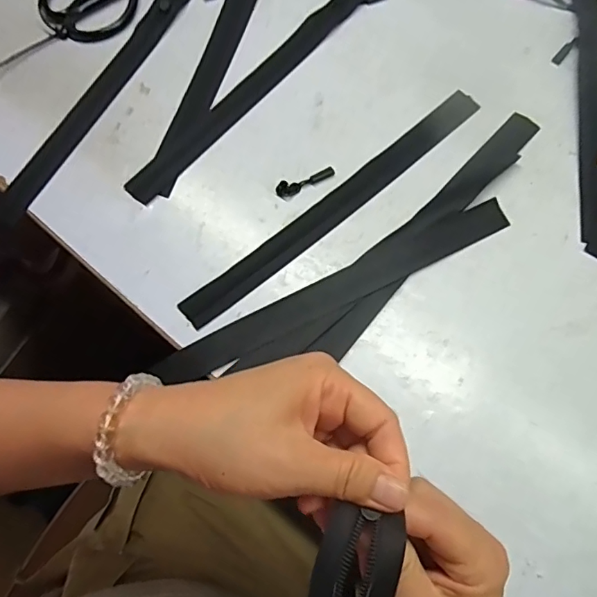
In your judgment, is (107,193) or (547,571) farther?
(107,193)

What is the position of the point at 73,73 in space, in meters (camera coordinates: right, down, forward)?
(-0.228, -0.229, 0.515)

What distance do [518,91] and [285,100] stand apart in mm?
237

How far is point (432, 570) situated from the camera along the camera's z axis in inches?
9.34

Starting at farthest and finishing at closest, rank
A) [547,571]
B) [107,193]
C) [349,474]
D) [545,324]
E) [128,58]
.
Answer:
[128,58]
[107,193]
[545,324]
[547,571]
[349,474]

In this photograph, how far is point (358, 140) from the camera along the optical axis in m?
0.480

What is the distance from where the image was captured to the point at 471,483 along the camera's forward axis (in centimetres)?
37.6

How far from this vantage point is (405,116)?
0.492 meters

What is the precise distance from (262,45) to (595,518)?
1.767ft

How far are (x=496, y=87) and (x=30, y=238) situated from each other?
66.9 centimetres

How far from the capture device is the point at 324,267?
438 millimetres

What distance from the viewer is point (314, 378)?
0.738 feet

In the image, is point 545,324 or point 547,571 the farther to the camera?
point 545,324

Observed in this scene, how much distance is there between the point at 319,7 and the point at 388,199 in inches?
9.59

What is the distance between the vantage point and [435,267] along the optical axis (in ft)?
1.426

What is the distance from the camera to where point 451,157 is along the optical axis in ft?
1.548

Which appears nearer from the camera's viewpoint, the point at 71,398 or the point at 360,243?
the point at 71,398

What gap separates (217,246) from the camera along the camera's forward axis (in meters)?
0.451

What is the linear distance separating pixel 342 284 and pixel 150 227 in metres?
0.187

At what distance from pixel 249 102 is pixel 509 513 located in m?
0.448

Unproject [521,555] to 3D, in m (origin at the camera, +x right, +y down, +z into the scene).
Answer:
(0.170, 0.195, 0.354)

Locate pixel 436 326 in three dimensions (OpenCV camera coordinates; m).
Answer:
(0.122, 0.025, 0.418)

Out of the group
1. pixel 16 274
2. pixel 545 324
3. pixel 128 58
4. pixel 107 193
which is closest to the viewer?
pixel 545 324
